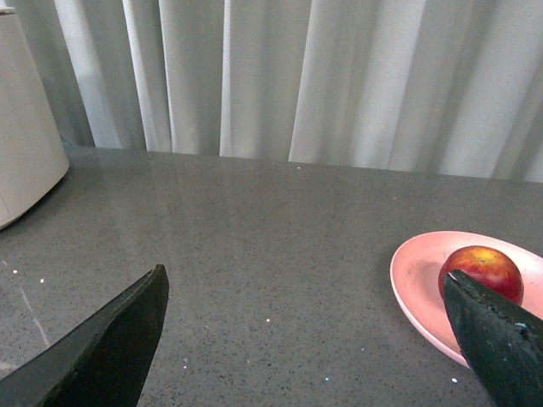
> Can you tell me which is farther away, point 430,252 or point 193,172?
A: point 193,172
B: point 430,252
A: point 193,172
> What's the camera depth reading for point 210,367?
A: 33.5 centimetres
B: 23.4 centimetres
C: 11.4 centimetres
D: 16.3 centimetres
A: 33.5 centimetres
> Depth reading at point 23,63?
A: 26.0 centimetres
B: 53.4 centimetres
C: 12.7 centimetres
B: 53.4 centimetres
